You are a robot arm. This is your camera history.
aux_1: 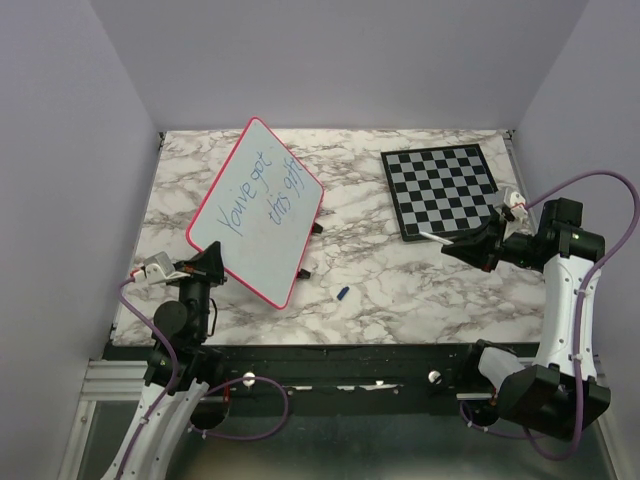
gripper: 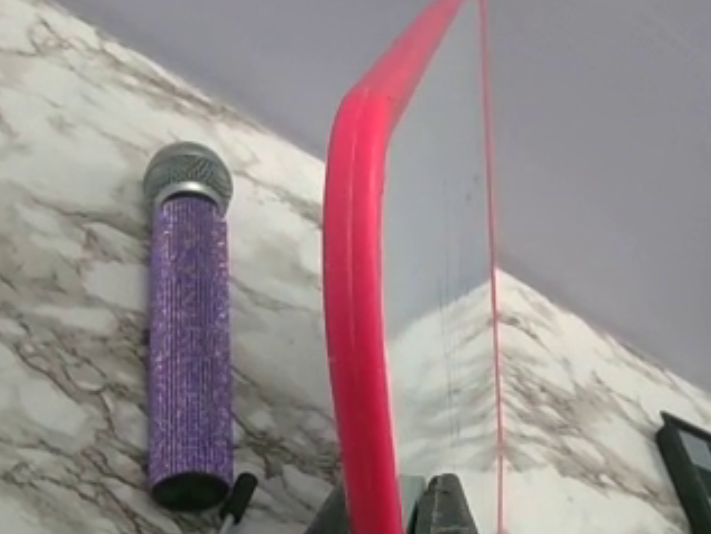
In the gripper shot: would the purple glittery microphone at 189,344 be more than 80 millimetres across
no
